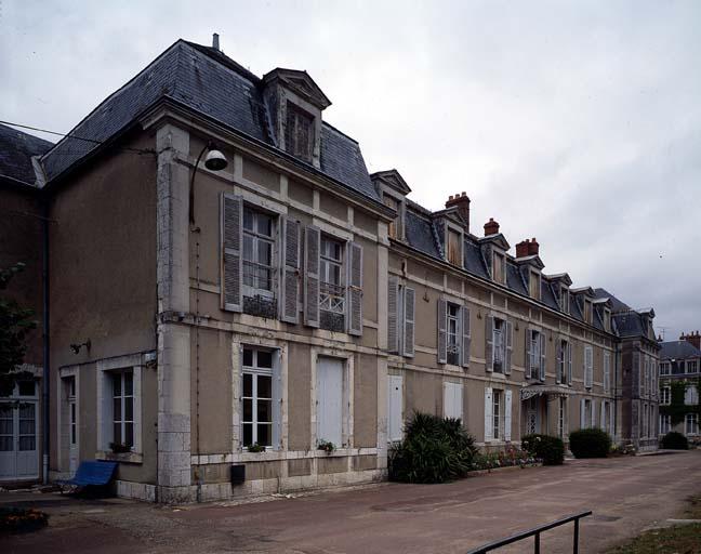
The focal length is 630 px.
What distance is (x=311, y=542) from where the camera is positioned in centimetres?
709

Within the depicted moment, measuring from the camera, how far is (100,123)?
492 inches

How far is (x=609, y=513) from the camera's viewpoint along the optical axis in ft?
31.7

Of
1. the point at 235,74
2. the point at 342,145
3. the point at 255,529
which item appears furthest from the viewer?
the point at 342,145

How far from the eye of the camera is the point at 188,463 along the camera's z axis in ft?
31.2

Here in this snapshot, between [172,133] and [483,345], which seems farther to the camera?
[483,345]

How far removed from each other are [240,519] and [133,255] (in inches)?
185

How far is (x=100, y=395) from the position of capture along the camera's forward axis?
431 inches

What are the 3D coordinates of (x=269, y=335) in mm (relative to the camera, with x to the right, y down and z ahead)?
(-1439, 1053, 11227)

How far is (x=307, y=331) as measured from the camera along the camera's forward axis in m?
12.1

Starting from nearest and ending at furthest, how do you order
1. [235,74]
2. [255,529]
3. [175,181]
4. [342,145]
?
[255,529], [175,181], [235,74], [342,145]

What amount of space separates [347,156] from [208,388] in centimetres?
654

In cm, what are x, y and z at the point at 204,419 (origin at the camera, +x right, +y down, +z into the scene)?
(-230, 225, 995)

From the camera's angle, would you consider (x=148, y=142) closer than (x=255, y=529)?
No

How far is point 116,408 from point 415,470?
6.57 metres

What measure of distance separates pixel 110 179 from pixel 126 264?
1700 millimetres

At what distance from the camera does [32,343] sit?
1241 cm

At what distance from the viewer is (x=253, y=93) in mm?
12102

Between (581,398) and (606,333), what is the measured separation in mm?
5179

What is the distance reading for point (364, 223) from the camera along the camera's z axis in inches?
551

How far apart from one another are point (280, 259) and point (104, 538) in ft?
18.9

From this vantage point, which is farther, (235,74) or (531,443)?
(531,443)

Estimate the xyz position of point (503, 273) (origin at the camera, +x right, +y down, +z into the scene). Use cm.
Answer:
(532, -13, 2188)
